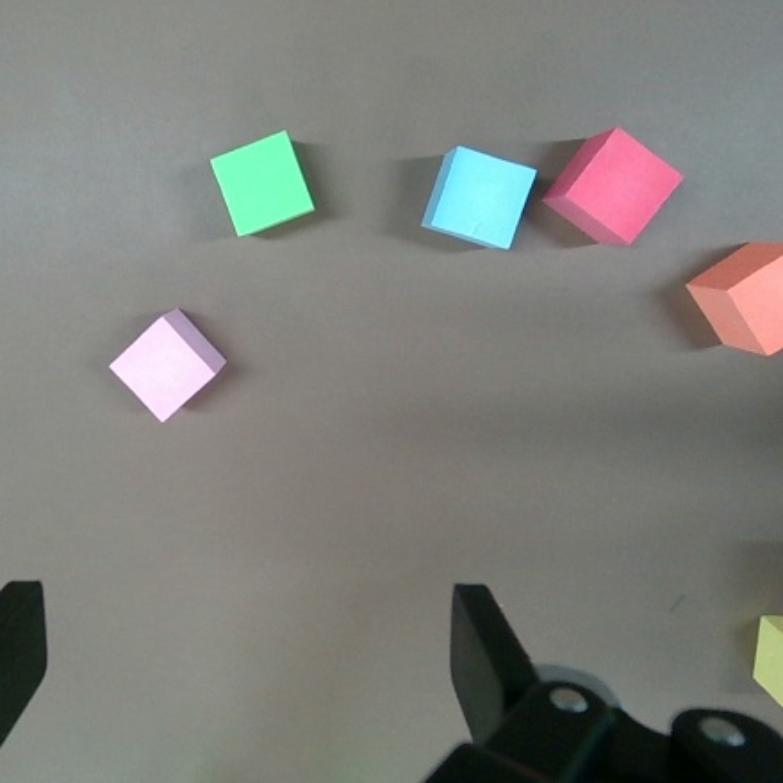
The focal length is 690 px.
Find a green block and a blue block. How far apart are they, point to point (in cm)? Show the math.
Green block: at (259, 177), depth ≈ 50.8 cm
Blue block: at (482, 189), depth ≈ 50.3 cm
Gap across the image ≈ 16.3 cm
Depth gap = 50.8 − 50.3 = 0.5 cm
Straight-line distance = √(gap across the image² + depth gap²) = √(16.3² + 0.5²) = 16.3 cm
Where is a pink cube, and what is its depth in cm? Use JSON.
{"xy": [616, 184], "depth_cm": 49.7}
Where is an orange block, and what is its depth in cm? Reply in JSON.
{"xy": [762, 296], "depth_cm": 50.4}
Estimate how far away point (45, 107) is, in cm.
56.6
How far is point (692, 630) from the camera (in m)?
0.619
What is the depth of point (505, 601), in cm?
62.2
